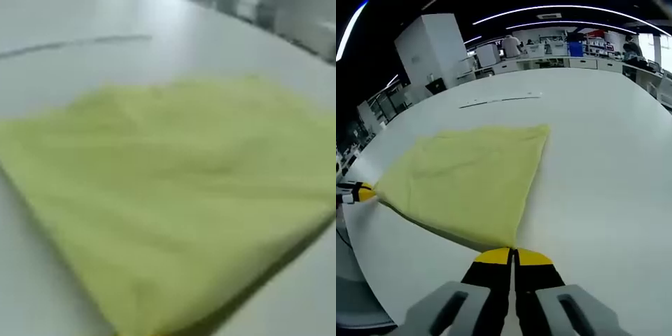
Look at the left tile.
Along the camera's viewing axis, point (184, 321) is 123 millimetres out.
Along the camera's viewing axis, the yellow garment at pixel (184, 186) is 201 millimetres out.
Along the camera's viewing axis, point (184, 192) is 196 millimetres out.
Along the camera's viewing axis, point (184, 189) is 199 millimetres out.
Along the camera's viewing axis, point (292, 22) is 4267 millimetres out.
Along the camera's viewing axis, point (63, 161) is 199 millimetres out.
